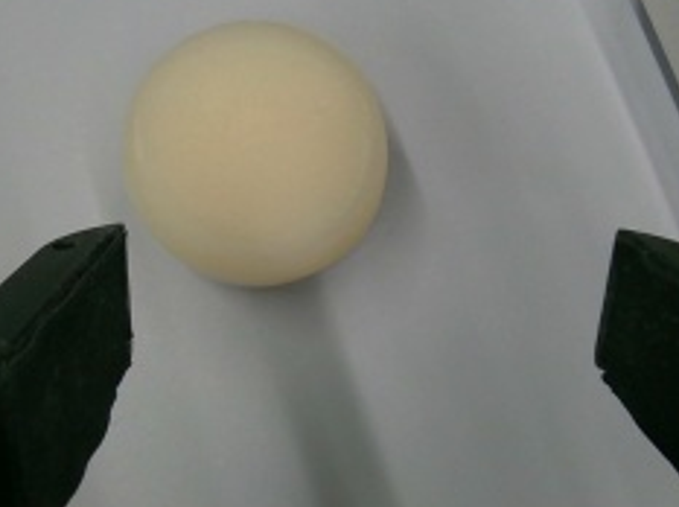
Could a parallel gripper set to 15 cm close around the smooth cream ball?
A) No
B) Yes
B) Yes

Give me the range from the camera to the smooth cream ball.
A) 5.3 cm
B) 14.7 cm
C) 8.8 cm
B) 14.7 cm

